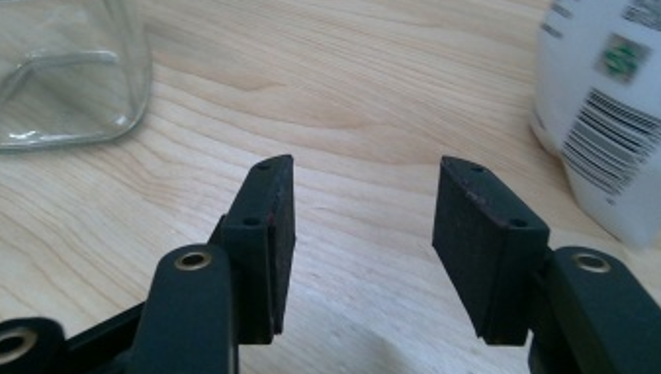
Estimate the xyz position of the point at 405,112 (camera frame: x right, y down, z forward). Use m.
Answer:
(0.035, -0.035, 0.196)

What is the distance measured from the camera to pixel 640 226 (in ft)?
0.474

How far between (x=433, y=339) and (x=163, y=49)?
19.0 cm

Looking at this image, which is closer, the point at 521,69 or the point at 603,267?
the point at 603,267

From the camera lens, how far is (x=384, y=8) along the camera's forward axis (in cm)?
25.7

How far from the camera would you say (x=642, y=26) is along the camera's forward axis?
0.123 meters

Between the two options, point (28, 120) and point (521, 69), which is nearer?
point (28, 120)

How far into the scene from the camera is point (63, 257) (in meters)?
0.142

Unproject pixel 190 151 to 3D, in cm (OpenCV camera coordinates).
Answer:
(-5.8, -1.5, 17.5)

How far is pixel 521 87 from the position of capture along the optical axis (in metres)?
0.213

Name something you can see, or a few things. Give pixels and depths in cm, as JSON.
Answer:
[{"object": "jar", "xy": [38, 49], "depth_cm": 21.4}, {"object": "pouch", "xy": [652, 79], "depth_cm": 12.5}]

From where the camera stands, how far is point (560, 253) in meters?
0.070

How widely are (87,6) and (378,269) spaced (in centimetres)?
22.9

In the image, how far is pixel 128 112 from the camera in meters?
0.188

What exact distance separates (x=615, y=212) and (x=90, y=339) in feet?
0.534

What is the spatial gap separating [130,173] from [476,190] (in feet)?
0.441

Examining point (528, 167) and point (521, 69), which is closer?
point (528, 167)

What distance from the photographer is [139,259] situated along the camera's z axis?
142mm
